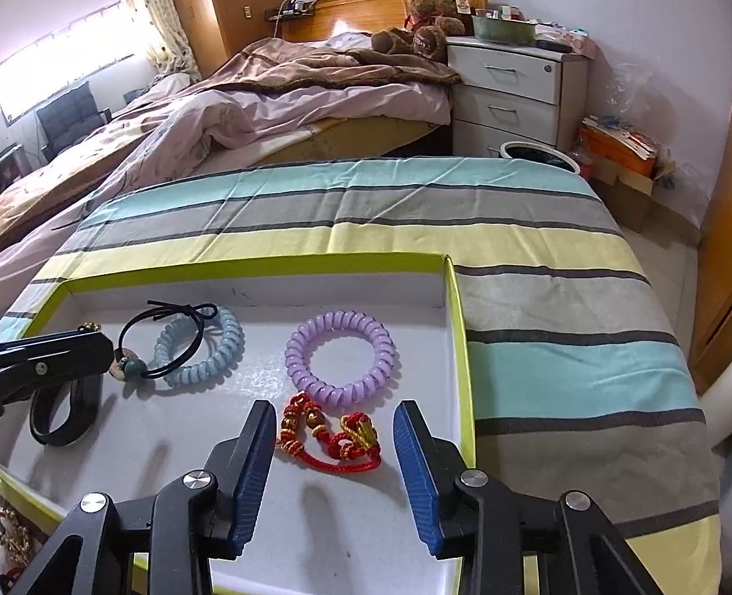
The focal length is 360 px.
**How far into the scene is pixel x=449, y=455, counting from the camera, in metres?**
Estimated at 0.088 m.

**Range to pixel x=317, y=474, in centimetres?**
It's roughly 12.9 cm from the lens.

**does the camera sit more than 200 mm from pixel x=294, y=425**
No.

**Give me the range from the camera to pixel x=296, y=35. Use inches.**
The depth is 71.1 in.

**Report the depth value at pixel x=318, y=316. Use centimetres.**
I'd estimate 17.8 cm.

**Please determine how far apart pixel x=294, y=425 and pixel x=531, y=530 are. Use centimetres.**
~10.2 cm

